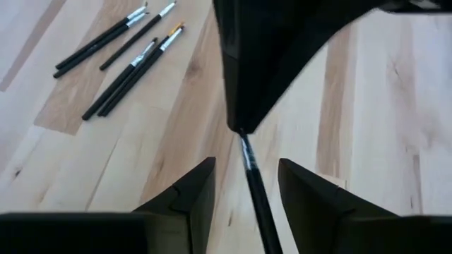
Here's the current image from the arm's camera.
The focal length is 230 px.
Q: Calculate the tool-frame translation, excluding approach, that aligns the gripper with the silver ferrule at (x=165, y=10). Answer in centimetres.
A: 9.2 centimetres left, then 9.5 centimetres up.
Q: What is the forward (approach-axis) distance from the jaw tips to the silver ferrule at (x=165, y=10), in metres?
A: ~0.246 metres.
